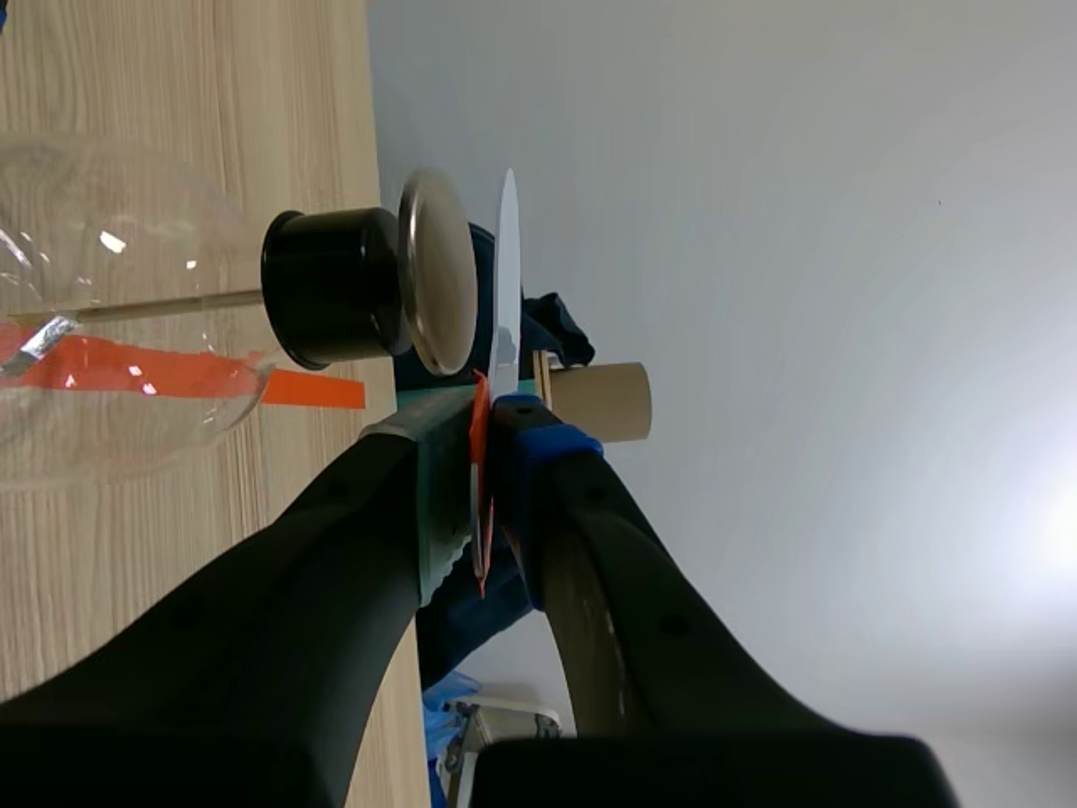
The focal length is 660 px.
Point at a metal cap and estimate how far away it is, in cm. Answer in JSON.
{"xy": [435, 270], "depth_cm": 14.8}
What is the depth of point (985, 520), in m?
1.375
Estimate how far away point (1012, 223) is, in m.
0.988
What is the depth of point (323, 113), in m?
0.452
